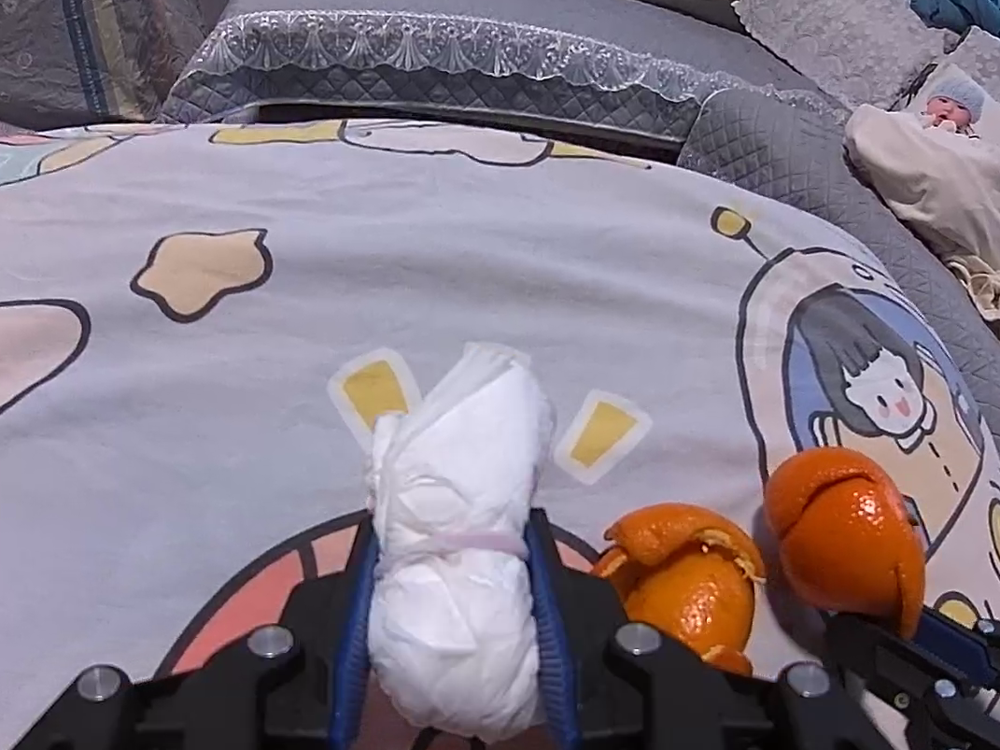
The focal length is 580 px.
Going left to right through the image, is the rolled white diaper the first of the curled orange peel and the rolled white diaper you would count?
[A] yes
[B] no
[A]

Approaching the curled orange peel to sweep it apart from the rolled white diaper: come at it from the right or left, in camera terms?
[A] left
[B] right
[A]

